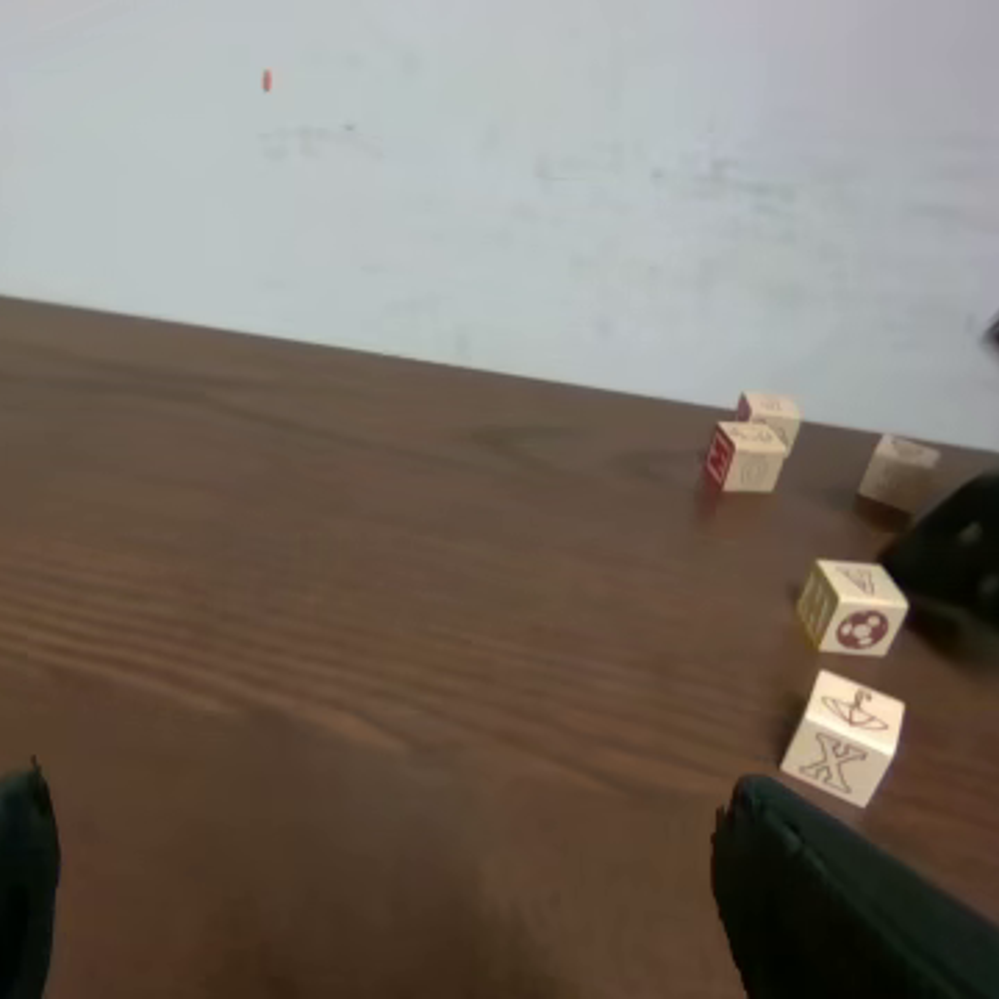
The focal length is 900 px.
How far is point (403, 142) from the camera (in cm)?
54.7
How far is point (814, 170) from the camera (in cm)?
51.2
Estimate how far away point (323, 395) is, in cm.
56.1
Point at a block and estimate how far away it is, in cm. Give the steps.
Position in the image: (847, 733)
Endpoints: (825, 789), (867, 689)
Span in the image = √((867 - 825)² + (789 - 689)²) = 108 px
Real span ≈ 3.8 cm
Distance from the camera = focal length × real span / span in the image = 900 × 3.8 / 108 = 31.7 cm
